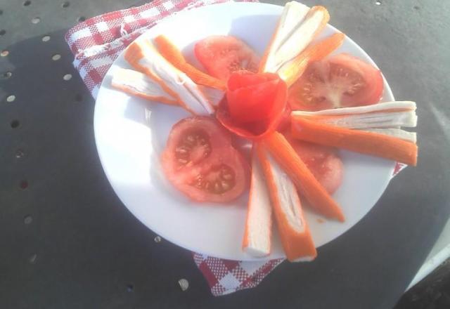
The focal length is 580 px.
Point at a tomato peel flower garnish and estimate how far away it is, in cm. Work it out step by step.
Position in the image: (253, 104)
Endpoints: (228, 128), (279, 77)
Size in pixels = √((279 − 228)² + (128 − 77)²) = 72 px
Real size ≈ 4.6 cm
Depth = focal length × real size ÷ size in pixels = 580 × 4.6 ÷ 72 = 37.1 cm
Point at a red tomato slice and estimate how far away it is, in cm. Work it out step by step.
Position in the image: (337, 84)
Endpoints: (289, 92), (382, 77)
Size in pixels = √((382 − 289)² + (92 − 77)²) = 94 px
Real size ≈ 6.3 cm
Depth = focal length × real size ÷ size in pixels = 580 × 6.3 ÷ 94 = 38.9 cm
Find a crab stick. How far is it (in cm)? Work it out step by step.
Position in the image: (356, 140)
Endpoints: (291, 126), (416, 154)
Size in pixels = √((416 − 291)² + (154 − 126)²) = 128 px
Real size ≈ 7.8 cm
Depth = focal length × real size ÷ size in pixels = 580 × 7.8 ÷ 128 = 35.3 cm
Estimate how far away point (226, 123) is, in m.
0.370
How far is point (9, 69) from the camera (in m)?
0.437
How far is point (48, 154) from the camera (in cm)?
40.0
